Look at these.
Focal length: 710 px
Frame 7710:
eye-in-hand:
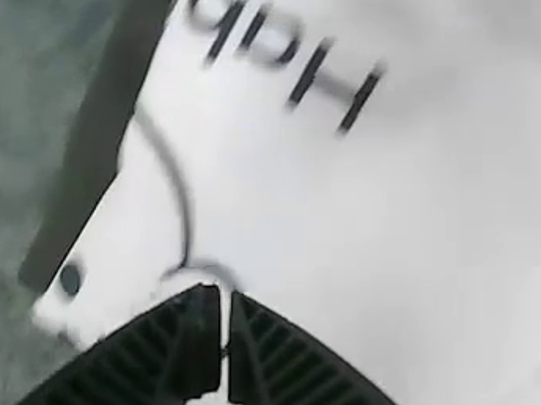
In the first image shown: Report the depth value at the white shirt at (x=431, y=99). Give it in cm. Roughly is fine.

17cm

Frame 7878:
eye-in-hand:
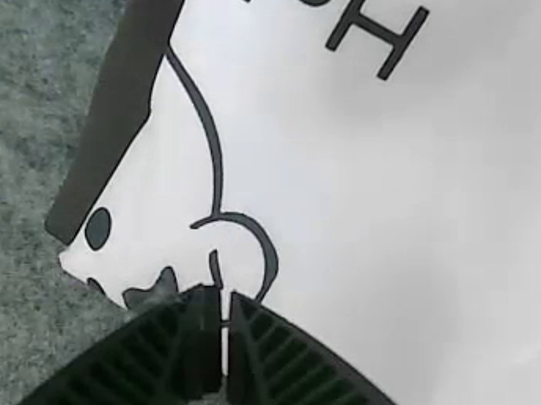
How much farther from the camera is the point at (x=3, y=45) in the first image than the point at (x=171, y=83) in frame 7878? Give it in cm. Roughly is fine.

5cm

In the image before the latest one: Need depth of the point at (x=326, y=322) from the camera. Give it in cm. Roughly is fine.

18cm

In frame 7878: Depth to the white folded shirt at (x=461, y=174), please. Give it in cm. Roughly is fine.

16cm

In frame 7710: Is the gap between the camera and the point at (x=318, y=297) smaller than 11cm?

no

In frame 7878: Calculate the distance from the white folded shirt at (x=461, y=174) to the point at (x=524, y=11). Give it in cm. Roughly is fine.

4cm

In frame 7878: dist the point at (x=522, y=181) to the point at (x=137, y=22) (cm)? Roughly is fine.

10cm

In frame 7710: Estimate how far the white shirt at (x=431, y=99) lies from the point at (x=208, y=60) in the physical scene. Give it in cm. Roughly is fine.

5cm

